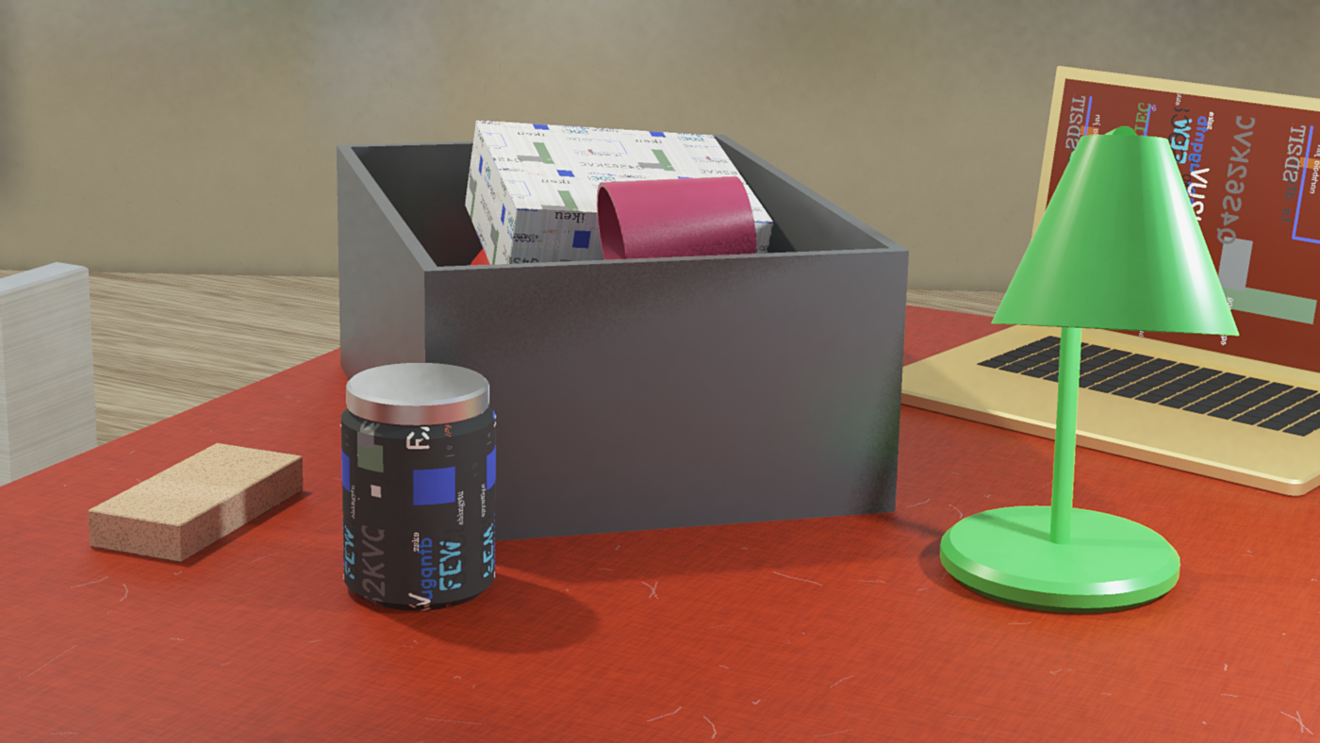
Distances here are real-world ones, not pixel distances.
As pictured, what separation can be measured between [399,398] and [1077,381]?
401 mm

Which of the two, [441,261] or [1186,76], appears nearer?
[441,261]

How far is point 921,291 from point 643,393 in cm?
386.8

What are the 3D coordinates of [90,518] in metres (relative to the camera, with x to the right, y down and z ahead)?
(-0.338, 0.087, 1.361)

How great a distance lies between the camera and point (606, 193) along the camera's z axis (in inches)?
58.53

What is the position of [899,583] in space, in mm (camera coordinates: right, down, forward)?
(139, 123, 1337)

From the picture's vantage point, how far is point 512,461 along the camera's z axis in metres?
1.379

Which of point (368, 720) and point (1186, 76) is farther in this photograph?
point (1186, 76)

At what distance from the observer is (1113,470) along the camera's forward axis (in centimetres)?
154.6

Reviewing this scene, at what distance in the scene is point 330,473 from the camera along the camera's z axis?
1.504 m

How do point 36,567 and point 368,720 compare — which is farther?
point 36,567

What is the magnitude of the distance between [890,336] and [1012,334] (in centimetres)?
43.4

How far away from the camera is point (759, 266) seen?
54.56 inches

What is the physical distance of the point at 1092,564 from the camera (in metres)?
1.323

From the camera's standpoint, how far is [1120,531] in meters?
1.378

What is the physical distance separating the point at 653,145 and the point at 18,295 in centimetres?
174.1

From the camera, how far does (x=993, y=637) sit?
1261 millimetres
